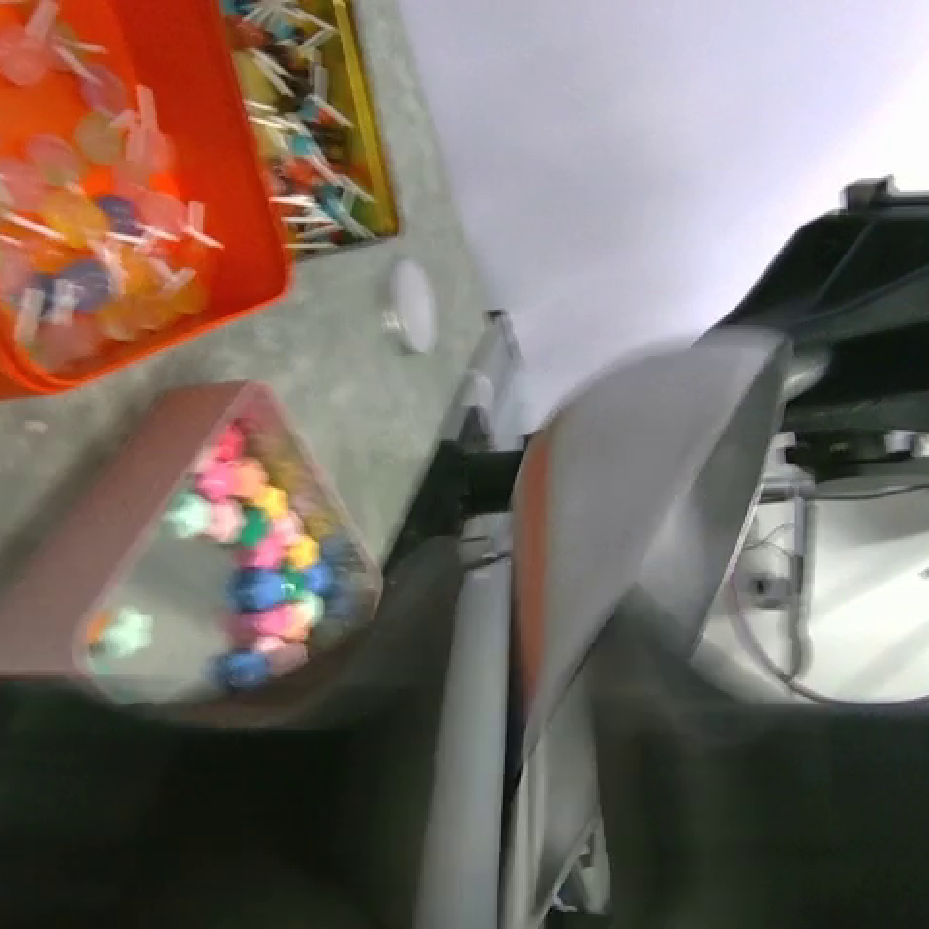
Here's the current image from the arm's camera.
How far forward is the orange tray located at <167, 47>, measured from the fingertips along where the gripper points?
31.1 centimeters
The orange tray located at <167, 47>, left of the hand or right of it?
Left
